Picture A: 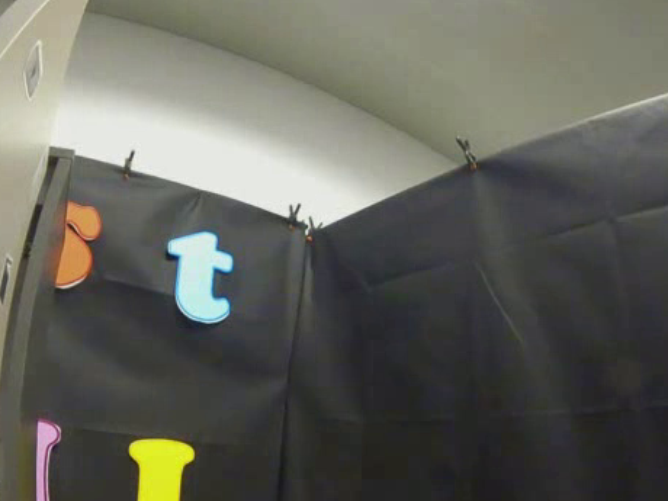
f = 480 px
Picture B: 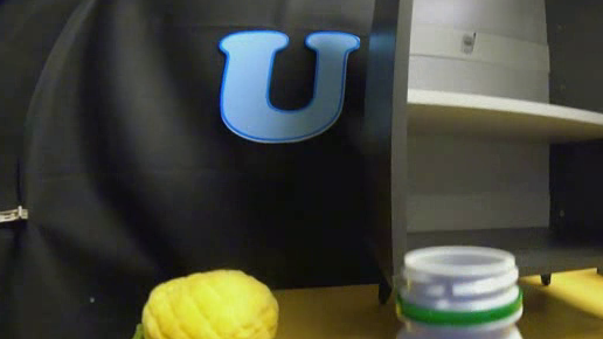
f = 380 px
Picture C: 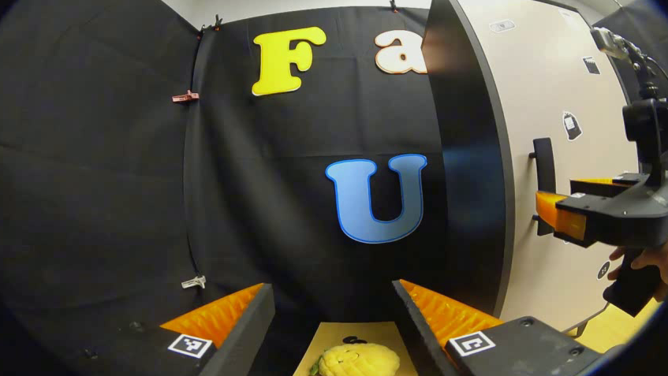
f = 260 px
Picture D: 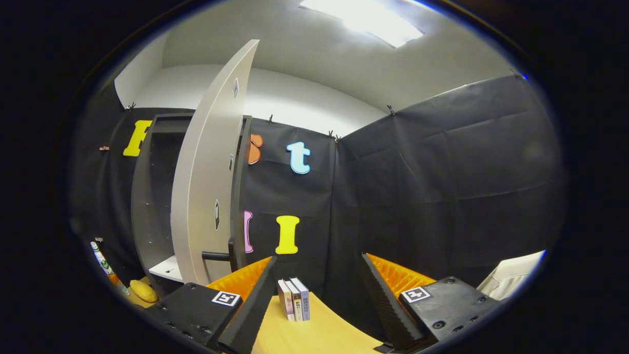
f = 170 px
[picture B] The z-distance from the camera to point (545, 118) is 0.348 metres.
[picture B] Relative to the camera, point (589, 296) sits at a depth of 0.467 metres.
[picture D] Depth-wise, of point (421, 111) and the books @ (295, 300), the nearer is the books @ (295, 300).
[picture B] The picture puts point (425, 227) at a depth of 0.583 metres.
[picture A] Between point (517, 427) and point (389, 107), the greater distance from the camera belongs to point (389, 107).
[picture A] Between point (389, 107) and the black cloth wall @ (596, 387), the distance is 1.676 metres.
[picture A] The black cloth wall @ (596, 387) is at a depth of 0.545 metres.
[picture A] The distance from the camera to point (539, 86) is 1.694 metres.
